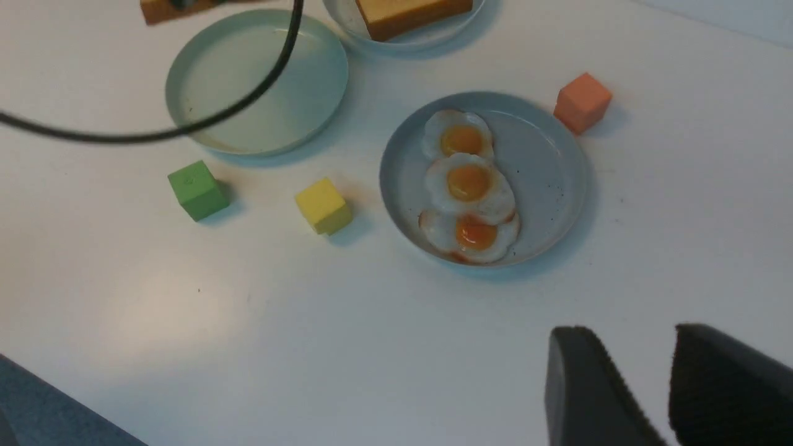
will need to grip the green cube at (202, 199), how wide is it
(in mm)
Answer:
37 millimetres.
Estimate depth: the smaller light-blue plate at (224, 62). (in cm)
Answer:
60.9 centimetres.
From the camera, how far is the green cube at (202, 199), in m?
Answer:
0.510 metres.
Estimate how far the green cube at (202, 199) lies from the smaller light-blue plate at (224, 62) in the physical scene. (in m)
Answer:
0.182 metres.
